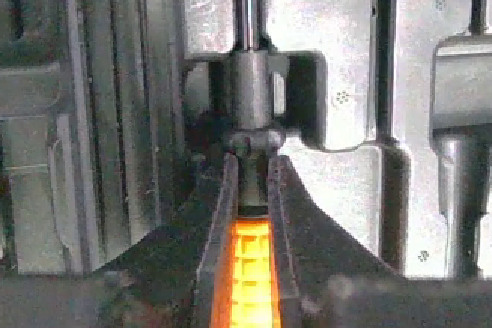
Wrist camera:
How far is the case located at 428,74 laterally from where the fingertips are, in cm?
right 4.7

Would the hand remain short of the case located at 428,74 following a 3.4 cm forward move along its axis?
No

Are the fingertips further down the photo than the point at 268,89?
Yes

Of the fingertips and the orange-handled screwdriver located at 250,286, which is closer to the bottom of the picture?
The orange-handled screwdriver located at 250,286

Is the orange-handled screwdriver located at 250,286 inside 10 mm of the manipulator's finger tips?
No

